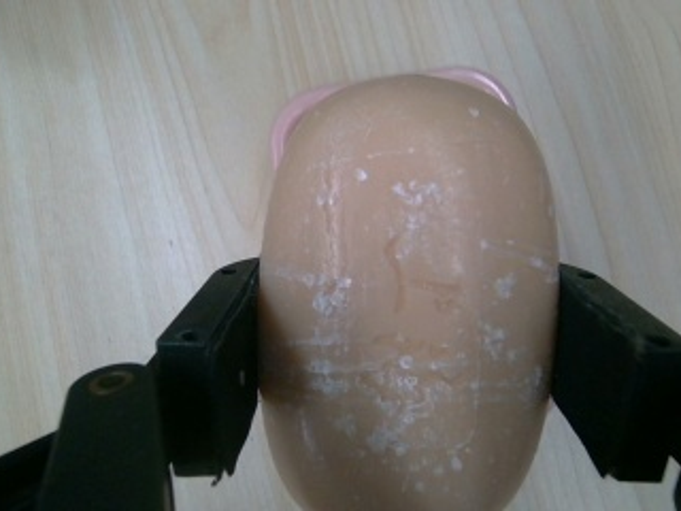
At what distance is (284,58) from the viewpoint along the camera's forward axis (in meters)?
0.195

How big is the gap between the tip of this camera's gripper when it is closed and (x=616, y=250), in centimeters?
11.9

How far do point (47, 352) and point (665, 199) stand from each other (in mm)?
256

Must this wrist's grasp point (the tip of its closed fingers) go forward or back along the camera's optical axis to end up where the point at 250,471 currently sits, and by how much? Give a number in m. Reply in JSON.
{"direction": "forward", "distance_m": 0.068}

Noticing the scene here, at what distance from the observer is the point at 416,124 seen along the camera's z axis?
0.238 ft

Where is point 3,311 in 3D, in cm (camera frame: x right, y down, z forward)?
(-13.7, 2.3, 19.1)

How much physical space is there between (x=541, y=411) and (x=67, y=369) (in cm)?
18.1

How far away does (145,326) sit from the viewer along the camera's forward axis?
18.7cm

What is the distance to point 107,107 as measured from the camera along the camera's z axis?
0.197m

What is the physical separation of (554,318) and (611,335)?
1.2cm

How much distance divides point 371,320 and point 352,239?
1.3 cm

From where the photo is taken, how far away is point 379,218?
7.0 cm

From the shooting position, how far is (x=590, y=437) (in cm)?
7.4

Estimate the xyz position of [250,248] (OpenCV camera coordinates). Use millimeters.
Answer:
(-36, -3, 188)

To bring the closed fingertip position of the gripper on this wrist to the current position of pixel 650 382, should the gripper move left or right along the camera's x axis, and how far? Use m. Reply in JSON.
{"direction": "right", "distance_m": 0.031}

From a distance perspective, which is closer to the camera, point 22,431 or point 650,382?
point 650,382

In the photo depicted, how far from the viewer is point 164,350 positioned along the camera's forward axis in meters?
0.066

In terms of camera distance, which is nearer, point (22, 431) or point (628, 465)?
point (628, 465)

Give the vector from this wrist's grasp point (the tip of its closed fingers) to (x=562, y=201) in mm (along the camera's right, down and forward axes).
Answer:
(77, -28, 71)

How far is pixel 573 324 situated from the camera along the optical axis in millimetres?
79

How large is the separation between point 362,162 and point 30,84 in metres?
0.196

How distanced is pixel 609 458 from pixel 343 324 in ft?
0.150

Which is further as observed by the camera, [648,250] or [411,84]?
[648,250]

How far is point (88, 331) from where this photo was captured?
189 millimetres

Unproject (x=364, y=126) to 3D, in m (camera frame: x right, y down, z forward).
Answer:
(0.004, -0.021, 0.074)
